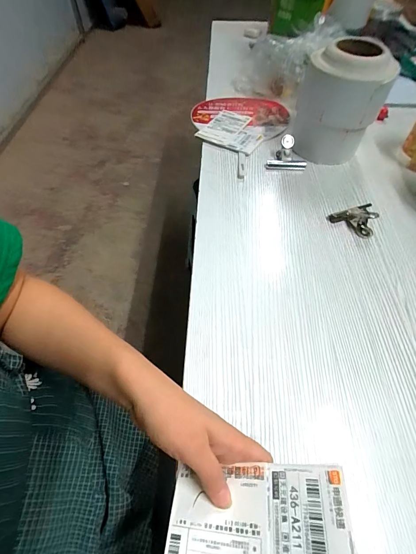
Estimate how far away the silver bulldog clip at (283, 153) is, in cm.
57.9
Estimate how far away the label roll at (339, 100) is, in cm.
55.9
